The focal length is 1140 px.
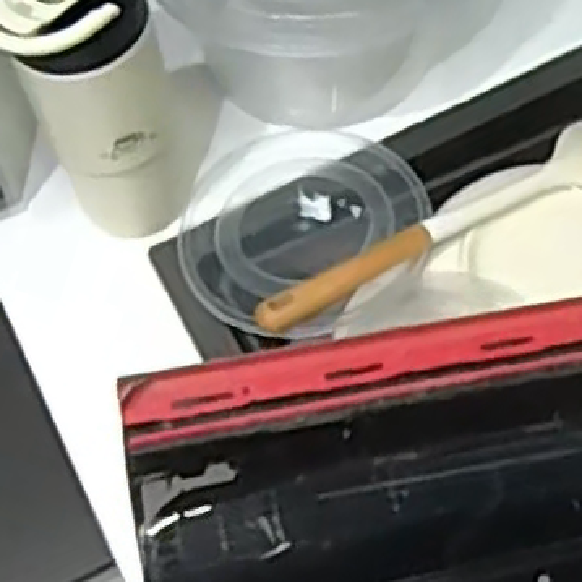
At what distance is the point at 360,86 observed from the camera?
78.6 cm

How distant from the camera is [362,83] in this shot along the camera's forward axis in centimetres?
78.3

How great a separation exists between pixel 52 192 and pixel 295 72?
0.18 meters

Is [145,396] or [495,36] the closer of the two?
[145,396]

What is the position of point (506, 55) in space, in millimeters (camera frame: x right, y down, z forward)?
(157, -171, 822)

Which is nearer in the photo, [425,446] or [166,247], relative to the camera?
[425,446]

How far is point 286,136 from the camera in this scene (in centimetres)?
80.0

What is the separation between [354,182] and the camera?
0.77 m

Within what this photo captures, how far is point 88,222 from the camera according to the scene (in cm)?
76.6

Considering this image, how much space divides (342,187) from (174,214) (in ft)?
0.38

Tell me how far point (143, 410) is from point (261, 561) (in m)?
0.07

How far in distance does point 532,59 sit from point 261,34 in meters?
0.20

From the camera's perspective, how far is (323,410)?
0.40 meters

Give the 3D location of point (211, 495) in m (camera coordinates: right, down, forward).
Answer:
(-0.029, 0.074, 0.418)

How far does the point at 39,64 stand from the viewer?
2.019 feet

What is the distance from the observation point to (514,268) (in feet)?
2.38

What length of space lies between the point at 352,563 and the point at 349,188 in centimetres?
39.0

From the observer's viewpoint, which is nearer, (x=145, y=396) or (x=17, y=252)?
(x=145, y=396)

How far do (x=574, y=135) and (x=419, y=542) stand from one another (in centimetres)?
43.0

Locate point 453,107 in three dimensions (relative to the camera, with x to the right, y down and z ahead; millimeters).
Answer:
(116, -131, 806)

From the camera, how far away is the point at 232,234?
0.76 metres
